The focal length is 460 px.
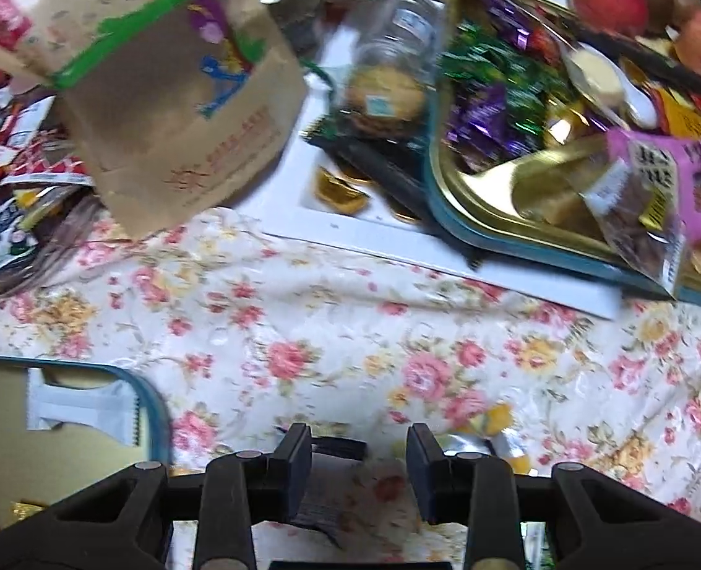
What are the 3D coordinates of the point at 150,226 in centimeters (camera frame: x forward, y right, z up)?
(27.0, -12.5, 3.9)

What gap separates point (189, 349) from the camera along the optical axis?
260mm

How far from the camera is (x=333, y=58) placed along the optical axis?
1.011 feet

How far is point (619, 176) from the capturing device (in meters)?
0.210

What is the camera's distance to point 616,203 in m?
0.198

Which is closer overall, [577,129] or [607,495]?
[607,495]

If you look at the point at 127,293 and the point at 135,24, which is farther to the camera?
the point at 127,293

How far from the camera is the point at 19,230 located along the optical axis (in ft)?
0.829

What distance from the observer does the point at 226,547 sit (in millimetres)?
63

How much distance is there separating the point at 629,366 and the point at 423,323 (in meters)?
0.137

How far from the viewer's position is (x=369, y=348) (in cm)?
25.8

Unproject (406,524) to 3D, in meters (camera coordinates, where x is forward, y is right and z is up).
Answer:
(0.228, 0.031, -0.130)

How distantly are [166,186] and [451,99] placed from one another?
0.166m

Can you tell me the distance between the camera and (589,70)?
0.727ft

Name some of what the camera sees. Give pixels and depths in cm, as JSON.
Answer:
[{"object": "larger gold tray", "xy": [537, 185], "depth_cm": 22.6}, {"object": "small gold tray", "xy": [4, 376], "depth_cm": 24.9}, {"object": "dark wrapper", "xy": [322, 489], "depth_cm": 21.4}]

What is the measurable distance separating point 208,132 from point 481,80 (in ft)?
0.497

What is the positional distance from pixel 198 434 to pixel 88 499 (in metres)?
0.182

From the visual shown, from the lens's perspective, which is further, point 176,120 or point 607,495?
point 176,120
